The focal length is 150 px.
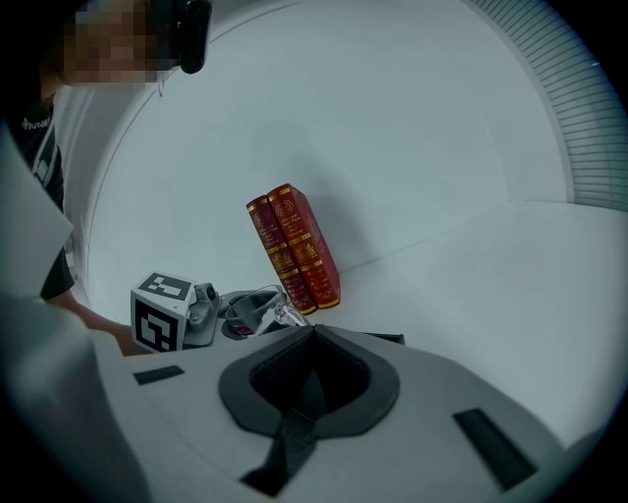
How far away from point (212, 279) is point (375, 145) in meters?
0.74

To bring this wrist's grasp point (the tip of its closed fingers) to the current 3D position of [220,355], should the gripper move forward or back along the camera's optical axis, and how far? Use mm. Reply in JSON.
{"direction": "back", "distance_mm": 53}

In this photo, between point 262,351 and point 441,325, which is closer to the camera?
point 262,351

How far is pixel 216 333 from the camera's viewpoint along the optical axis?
5.07 inches

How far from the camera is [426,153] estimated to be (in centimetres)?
34.3

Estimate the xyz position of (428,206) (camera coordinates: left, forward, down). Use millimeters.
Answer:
(-354, 385, -142)

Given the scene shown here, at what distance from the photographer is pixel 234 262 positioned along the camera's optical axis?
0.49 metres

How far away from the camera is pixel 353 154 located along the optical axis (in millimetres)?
375

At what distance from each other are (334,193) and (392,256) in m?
0.26

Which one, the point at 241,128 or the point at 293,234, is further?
the point at 241,128

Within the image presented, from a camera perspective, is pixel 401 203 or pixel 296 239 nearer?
pixel 296 239

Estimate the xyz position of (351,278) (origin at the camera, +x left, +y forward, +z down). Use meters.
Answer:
(-0.103, 0.400, 0.072)

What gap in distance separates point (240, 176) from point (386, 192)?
453mm

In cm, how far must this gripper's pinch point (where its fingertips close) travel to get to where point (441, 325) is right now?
18.4

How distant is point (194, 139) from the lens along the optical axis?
0.39m

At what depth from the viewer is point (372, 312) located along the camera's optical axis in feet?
0.79

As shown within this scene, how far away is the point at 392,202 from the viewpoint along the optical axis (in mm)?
399

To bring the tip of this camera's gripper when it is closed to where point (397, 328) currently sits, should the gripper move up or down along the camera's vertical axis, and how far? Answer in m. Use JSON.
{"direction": "down", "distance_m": 0.056}

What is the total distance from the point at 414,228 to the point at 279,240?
403mm

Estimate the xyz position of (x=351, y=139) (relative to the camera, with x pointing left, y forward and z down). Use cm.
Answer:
(-10.8, 36.3, -33.0)

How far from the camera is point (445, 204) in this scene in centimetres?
37.4

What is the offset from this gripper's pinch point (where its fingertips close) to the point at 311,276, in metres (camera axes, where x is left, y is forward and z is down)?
(-0.001, 0.193, -0.004)

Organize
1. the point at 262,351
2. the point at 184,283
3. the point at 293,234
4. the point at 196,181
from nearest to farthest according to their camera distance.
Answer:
the point at 262,351 → the point at 184,283 → the point at 293,234 → the point at 196,181

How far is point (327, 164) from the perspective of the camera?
391 millimetres

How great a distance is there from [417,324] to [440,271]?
0.15m

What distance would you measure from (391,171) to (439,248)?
25.4cm

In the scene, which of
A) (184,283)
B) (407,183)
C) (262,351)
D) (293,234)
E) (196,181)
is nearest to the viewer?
(262,351)
